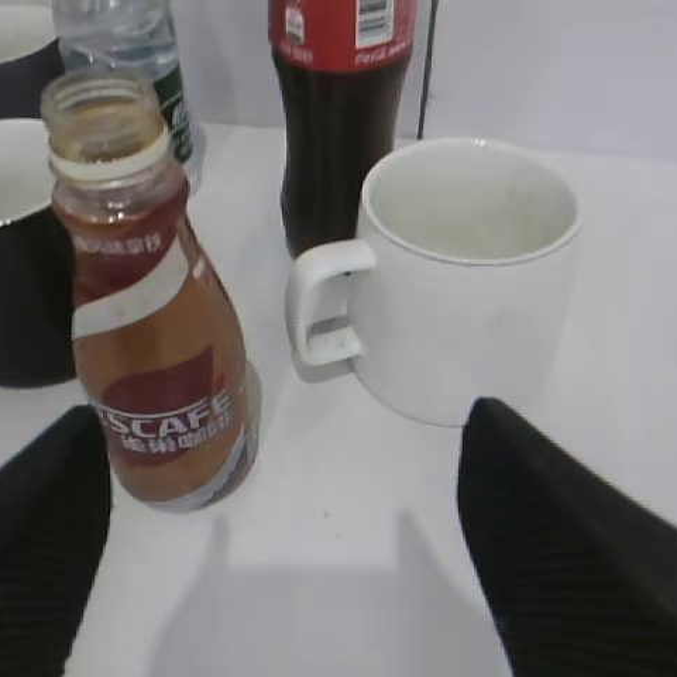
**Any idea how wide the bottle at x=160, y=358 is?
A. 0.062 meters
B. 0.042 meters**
B

